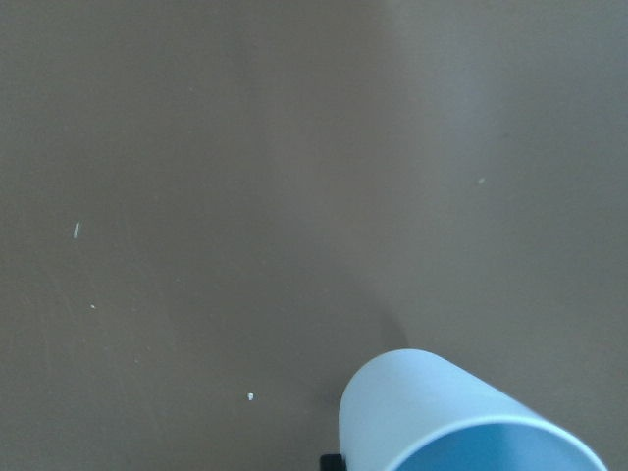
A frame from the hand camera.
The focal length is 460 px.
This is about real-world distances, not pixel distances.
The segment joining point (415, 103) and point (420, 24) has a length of 36 mm.
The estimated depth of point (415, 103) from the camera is 215 mm.
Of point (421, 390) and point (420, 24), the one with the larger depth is point (420, 24).
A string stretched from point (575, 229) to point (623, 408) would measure 95 mm.
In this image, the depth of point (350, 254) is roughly 219 mm.
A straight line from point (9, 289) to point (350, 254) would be 164 mm long.
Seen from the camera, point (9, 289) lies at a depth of 218 mm.
